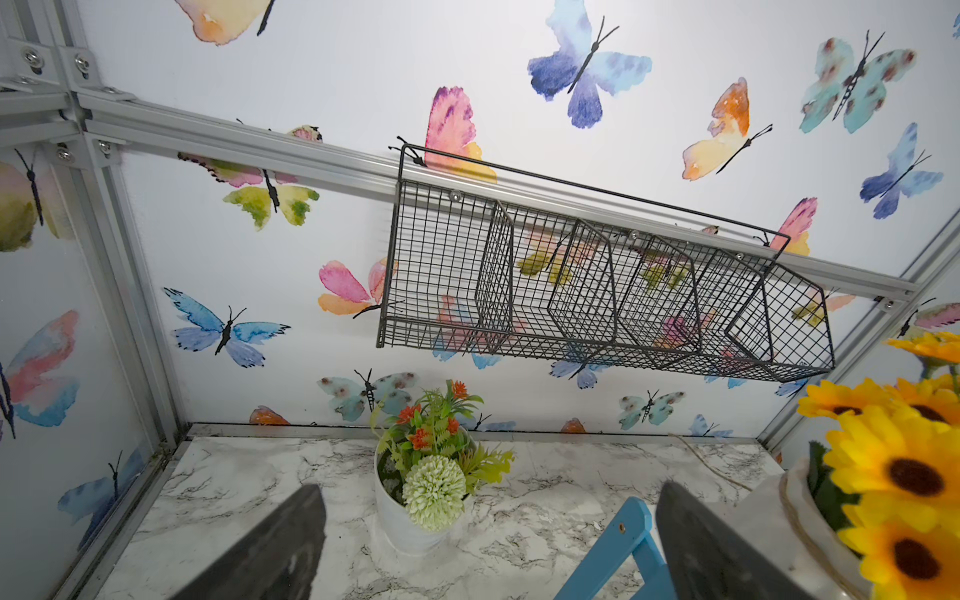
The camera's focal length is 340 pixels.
What distance is the pale pompom bloom from the camera at? 33.4 centimeters
Give your best guess for how wide the pale pompom bloom is. 6.1 centimeters
Is the white pot seen at x=411, y=540 or is the sunflower pot seen at x=775, y=519 the farther one from the camera? the white pot
